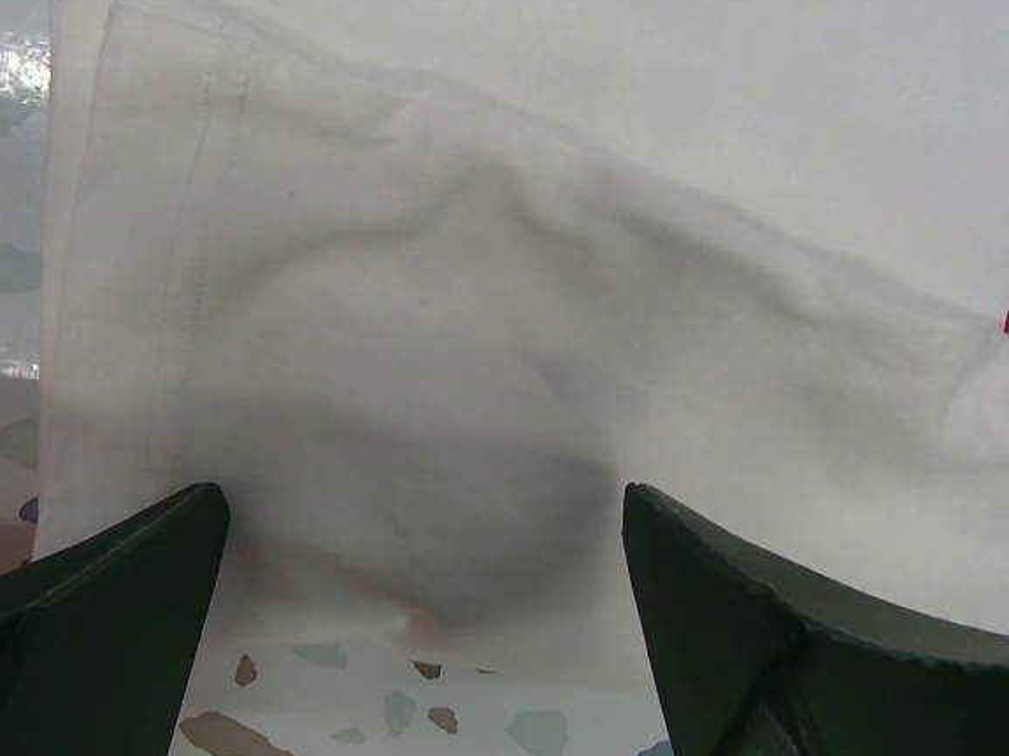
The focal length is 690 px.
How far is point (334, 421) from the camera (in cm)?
15.2
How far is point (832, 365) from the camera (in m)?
0.166
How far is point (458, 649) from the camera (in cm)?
17.2
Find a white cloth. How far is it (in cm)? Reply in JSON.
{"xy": [367, 300], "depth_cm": 14.6}
